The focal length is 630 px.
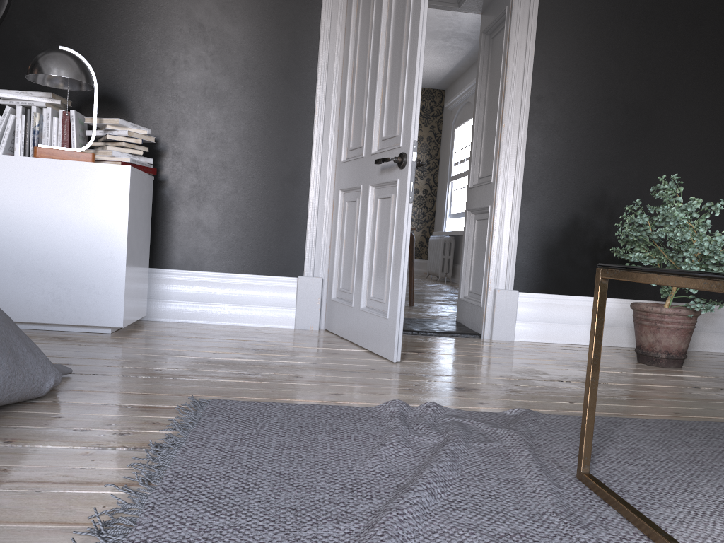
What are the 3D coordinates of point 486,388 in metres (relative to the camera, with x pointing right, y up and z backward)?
(0.53, -0.44, -2.66)

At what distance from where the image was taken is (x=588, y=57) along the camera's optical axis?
414cm

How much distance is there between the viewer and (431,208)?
13.3 meters

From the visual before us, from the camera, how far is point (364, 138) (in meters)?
3.53

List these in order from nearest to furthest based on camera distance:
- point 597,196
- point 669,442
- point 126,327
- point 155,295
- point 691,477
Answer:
point 691,477 → point 669,442 → point 126,327 → point 155,295 → point 597,196

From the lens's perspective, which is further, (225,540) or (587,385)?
(587,385)

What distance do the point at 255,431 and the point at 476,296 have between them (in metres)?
2.97

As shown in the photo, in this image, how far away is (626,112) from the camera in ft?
13.8

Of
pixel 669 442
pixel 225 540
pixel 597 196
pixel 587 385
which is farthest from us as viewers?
pixel 597 196

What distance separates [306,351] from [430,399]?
3.25 feet

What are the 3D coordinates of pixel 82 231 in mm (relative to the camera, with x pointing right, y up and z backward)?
(-1433, 269, -3212)

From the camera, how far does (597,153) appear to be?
13.7 feet

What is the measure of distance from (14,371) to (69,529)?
33.3 inches

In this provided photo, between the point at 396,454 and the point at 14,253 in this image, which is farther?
the point at 14,253

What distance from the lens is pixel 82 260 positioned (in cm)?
322

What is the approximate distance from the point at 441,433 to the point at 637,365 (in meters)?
2.10

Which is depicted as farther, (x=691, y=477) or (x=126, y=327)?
(x=126, y=327)

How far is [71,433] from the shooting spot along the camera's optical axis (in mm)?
1710

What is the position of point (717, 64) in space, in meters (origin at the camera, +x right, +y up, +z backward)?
(2.41, 1.49, -4.24)

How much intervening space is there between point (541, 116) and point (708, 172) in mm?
1255

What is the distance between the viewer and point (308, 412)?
206 cm

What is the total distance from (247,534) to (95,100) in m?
2.85

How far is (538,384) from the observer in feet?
9.27
